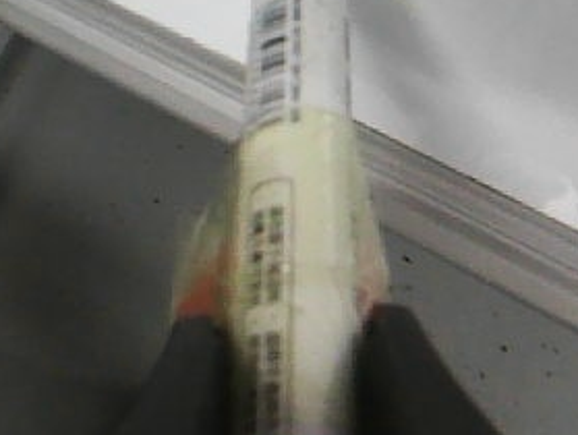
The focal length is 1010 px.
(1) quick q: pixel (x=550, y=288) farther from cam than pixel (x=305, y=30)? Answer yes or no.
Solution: yes
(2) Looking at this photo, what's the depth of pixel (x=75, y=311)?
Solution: 118.3 cm
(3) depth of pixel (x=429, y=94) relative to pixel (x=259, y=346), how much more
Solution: 7.6 cm
